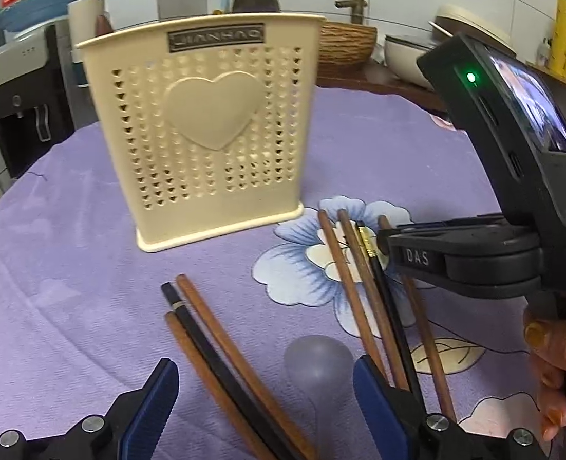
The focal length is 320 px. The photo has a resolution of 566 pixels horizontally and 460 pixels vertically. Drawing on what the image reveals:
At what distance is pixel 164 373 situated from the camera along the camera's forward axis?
98mm

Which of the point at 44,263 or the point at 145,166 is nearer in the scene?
the point at 145,166

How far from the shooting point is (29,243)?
0.222m

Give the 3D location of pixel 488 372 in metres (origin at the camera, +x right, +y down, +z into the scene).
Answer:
(0.126, 0.079, 0.146)

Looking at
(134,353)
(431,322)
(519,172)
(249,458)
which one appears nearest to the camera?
(519,172)

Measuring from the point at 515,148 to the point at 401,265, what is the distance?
0.079m

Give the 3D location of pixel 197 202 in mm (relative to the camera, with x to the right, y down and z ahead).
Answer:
(-58, -20, 211)

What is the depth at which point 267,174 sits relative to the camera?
21.9cm

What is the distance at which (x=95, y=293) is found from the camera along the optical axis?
0.603ft

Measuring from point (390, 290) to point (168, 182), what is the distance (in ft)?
0.521

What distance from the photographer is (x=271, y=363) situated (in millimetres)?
154

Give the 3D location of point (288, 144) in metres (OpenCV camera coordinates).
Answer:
(0.004, -0.058, 0.209)

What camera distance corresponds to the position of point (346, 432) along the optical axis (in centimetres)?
12.4

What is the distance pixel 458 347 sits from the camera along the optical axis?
6.32 inches

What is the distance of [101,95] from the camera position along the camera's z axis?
0.139 meters

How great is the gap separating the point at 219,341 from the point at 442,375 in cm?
12.7

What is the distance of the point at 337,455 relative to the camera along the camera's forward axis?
0.115 meters

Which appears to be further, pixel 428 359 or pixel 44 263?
pixel 44 263

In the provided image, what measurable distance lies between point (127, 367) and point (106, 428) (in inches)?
3.70

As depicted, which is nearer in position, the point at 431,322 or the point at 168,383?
the point at 168,383

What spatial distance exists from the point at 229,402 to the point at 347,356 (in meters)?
0.067

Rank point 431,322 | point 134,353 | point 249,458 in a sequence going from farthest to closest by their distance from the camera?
point 431,322 > point 134,353 > point 249,458

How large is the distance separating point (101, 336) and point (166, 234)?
0.285ft
